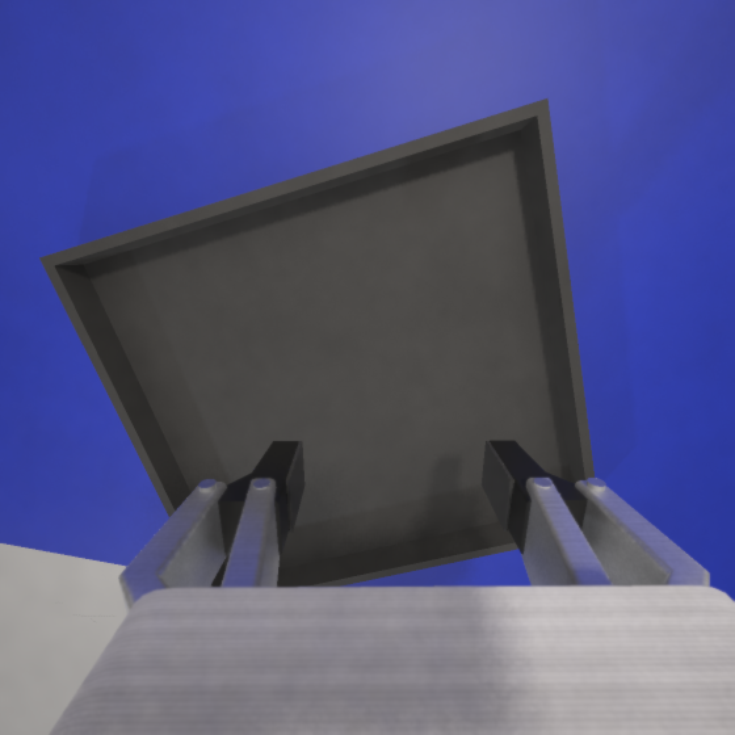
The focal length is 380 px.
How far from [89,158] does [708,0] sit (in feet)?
0.789

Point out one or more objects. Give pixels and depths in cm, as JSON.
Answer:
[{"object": "tray", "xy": [352, 343], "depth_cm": 17.2}]

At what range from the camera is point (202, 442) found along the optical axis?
187 millimetres

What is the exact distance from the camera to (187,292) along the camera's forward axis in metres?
0.166

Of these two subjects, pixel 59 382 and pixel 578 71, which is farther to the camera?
pixel 59 382

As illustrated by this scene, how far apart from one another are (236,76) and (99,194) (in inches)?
2.93

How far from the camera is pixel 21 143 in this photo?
0.153 m

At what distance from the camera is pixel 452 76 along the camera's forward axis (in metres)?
0.145

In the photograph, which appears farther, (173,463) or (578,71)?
(173,463)

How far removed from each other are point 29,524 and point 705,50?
0.375 metres

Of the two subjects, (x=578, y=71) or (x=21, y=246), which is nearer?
(x=578, y=71)

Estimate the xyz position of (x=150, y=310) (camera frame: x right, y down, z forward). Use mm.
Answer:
(-96, -25, 169)

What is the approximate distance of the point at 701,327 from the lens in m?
0.171

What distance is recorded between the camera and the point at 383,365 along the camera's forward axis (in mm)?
175

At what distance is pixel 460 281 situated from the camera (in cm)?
16.3

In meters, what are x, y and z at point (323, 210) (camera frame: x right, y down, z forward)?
(-0.018, -0.064, 0.156)

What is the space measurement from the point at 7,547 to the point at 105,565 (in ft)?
0.178

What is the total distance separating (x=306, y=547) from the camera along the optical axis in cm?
20.5
